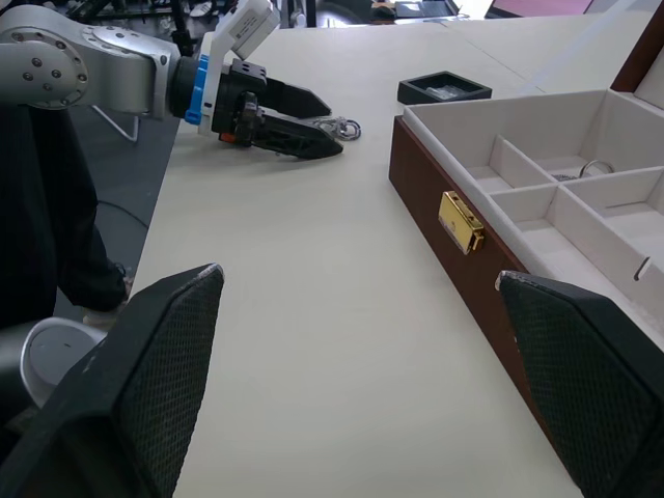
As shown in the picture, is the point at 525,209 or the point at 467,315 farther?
the point at 525,209

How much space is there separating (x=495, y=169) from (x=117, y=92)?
11.31 inches

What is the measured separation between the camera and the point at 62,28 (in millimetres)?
273

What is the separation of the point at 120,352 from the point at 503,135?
302 mm

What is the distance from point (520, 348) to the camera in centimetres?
9.6

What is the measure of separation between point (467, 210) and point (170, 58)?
0.246 meters

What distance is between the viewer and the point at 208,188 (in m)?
0.305

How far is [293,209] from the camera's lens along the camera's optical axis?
0.286m

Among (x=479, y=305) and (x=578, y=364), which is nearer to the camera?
(x=578, y=364)

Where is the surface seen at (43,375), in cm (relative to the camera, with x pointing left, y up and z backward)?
(21.9, -9.4, -30.3)

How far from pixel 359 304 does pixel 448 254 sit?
60 millimetres

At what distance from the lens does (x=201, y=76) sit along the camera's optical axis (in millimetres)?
305

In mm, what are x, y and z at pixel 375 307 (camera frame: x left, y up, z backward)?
(-22, -31, -217)

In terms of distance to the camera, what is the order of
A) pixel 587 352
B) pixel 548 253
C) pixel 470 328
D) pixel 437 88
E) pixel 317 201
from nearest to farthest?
pixel 587 352 < pixel 470 328 < pixel 548 253 < pixel 317 201 < pixel 437 88

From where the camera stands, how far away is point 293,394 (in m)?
0.178

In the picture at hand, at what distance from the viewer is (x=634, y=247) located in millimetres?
212

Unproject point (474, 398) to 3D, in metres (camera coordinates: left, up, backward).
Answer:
(-0.062, -0.065, -0.177)

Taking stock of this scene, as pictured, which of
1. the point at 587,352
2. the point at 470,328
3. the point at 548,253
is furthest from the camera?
the point at 548,253

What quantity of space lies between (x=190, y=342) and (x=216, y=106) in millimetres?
271

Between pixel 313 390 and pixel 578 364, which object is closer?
pixel 578 364

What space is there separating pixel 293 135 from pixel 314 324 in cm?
16.9

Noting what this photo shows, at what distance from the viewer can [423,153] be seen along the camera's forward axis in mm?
248

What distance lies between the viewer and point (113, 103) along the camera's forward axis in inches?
11.87
